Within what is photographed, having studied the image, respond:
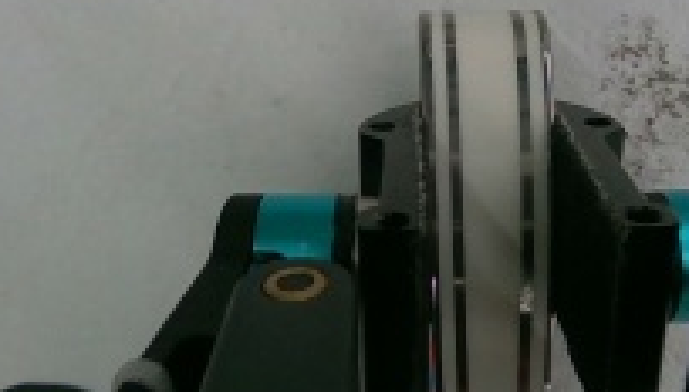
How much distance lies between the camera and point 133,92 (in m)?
0.121

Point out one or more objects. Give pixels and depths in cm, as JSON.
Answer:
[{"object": "thin white disc", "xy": [481, 241], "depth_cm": 8.1}]

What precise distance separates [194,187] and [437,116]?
0.050m

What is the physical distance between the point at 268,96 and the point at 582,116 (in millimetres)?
52

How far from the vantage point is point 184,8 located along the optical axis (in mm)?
122

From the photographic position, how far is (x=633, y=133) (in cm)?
11.1

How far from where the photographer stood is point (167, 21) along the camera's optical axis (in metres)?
0.122

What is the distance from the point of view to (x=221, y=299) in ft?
0.255

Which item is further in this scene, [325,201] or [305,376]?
[325,201]

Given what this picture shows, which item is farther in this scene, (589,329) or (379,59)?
(379,59)

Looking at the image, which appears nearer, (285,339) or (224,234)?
(285,339)

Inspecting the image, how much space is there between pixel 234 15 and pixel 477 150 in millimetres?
57

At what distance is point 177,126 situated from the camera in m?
0.120

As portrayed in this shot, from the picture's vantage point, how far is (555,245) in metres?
0.084

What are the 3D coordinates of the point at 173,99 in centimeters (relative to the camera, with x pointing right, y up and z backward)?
(-2.7, 1.6, -12.0)

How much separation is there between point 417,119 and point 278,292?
3.2 cm

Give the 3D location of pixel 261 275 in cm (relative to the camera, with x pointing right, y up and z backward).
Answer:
(-0.8, -0.7, -7.2)

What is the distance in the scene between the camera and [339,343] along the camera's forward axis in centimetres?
6.2
